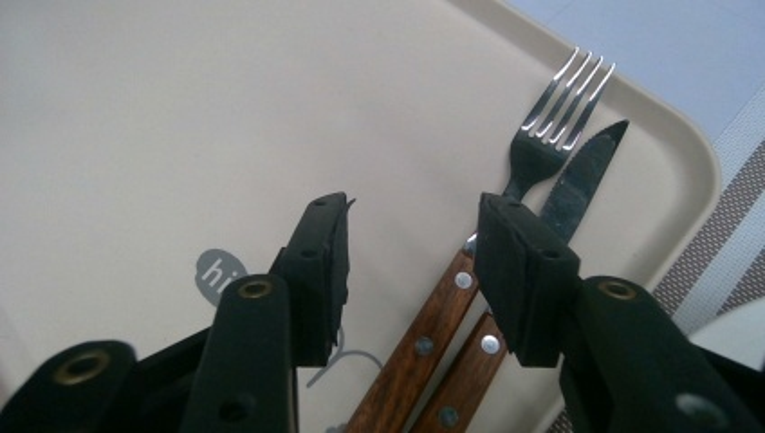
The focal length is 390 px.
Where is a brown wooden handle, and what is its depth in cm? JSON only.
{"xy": [381, 415], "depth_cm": 12.4}
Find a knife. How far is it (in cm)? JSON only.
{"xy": [453, 405], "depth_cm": 12.5}
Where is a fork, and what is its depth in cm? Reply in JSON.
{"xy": [540, 154], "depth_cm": 16.6}
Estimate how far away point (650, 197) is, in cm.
15.8
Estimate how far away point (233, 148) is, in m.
0.177
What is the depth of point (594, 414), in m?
0.061
